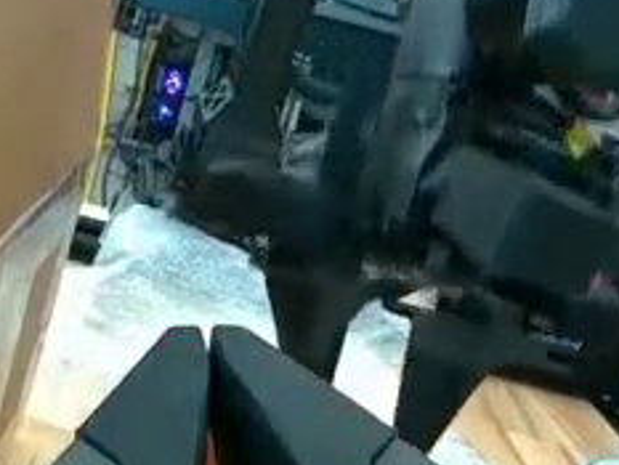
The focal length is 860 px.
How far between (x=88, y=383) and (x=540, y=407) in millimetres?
338

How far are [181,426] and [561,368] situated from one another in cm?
70.4

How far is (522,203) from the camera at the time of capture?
0.972ft

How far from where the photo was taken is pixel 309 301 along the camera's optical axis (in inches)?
13.17

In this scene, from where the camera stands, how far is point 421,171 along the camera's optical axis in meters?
0.327

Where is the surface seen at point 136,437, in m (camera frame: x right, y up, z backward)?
(-0.015, -0.018, -0.073)

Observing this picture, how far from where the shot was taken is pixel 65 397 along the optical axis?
46.1cm

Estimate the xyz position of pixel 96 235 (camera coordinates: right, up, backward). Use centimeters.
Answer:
(-17.2, -0.2, -68.0)

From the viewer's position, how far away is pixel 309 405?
0.083m

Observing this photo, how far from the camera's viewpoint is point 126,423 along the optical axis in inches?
2.95

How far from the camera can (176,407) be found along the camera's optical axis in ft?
0.262

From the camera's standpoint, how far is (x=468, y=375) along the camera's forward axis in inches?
14.53

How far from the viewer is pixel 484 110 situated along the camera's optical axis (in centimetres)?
32.9

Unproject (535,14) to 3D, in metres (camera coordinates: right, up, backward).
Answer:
(0.067, 0.067, -0.281)

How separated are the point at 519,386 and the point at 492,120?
0.395m
